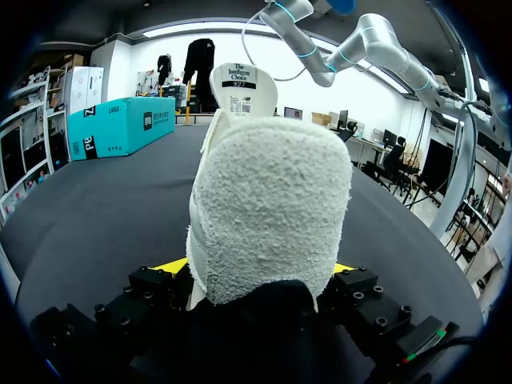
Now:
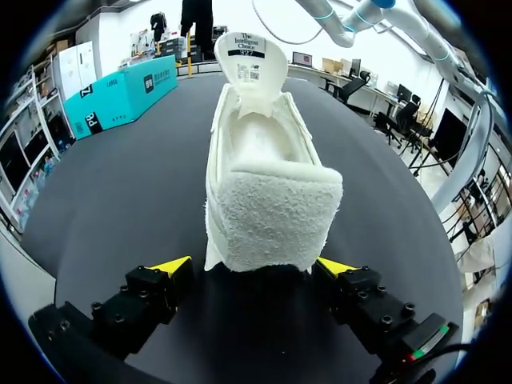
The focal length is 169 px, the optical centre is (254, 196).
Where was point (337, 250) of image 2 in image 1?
hidden
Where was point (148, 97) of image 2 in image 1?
[145, 134]
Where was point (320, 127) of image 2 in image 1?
hidden
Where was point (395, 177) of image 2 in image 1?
[390, 212]
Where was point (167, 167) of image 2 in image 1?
[153, 201]
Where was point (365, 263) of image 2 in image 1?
hidden
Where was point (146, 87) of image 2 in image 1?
[145, 124]
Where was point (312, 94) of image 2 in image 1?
hidden
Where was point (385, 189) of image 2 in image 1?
[382, 224]
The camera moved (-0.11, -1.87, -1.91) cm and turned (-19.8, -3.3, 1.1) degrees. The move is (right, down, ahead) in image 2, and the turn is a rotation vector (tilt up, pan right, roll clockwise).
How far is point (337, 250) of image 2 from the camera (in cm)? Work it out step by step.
In image 1: hidden, so can't triangulate
Depth by eye ≈ 15.3 cm
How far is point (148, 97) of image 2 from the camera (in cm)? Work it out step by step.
In image 1: (145, 134)
Lens distortion: too large to triangulate
Depth by eye ≈ 36.7 cm
